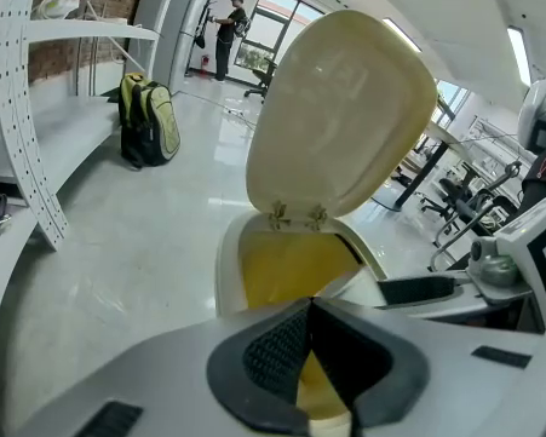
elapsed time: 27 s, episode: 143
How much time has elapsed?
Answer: 27 s
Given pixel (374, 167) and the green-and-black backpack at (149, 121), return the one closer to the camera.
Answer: Pixel (374, 167).
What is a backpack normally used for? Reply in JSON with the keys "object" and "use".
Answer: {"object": "backpack", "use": "carrying belongings on the back"}
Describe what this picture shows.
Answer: A gripper is positioned over an open cream-coloured container in a bright room with a shiny floor, white shelving and a person standing in the background.
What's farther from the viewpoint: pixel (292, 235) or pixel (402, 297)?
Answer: Pixel (292, 235).
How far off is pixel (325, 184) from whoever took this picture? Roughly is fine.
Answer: 227 mm.
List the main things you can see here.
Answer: Open lidded bin, backpack, shelves, gripper, chairs, person
